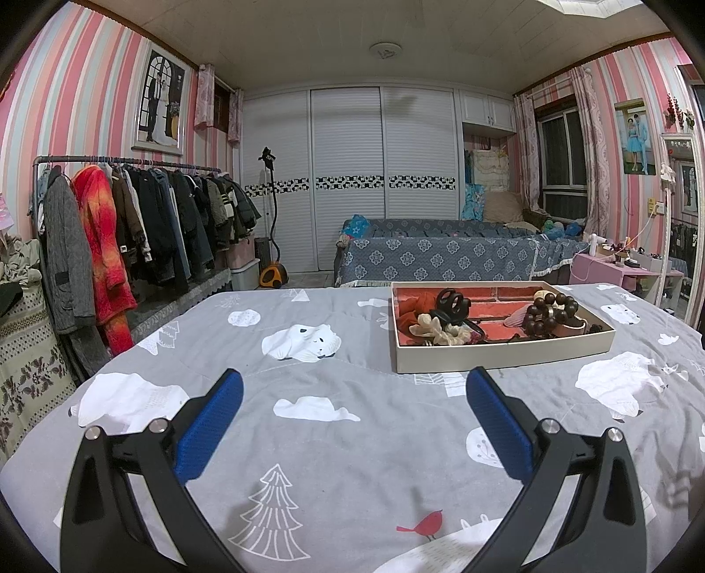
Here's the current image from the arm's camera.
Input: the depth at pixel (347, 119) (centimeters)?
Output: around 307 cm
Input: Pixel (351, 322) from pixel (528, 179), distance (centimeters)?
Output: around 366 cm
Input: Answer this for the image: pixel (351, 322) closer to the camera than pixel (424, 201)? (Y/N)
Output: Y
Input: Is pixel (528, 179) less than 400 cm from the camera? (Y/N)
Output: Y
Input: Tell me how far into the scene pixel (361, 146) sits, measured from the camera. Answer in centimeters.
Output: around 319 cm
